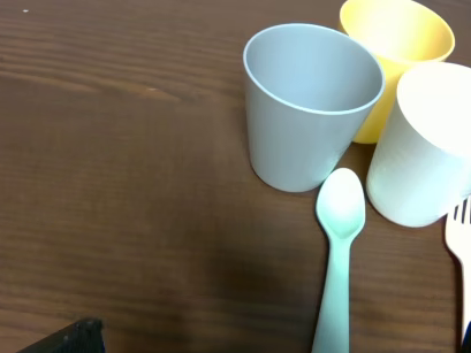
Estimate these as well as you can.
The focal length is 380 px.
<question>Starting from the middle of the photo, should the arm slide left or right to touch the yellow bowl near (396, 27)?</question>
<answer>right</answer>
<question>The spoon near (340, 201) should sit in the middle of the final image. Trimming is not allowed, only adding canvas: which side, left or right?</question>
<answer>right</answer>
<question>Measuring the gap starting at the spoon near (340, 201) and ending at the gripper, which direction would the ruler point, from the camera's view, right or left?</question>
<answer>left</answer>
